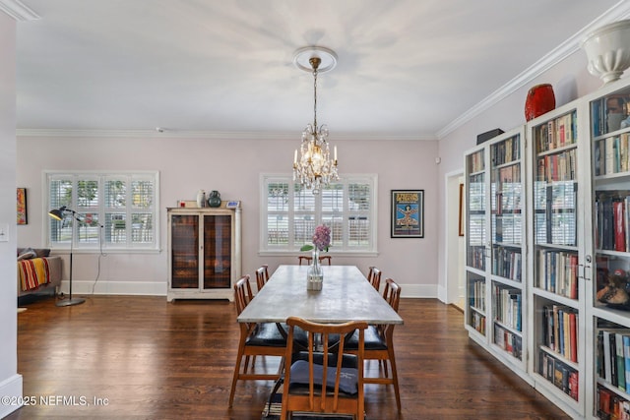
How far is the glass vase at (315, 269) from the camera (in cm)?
290.0
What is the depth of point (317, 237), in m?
2.902
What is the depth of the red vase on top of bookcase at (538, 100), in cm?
266.0
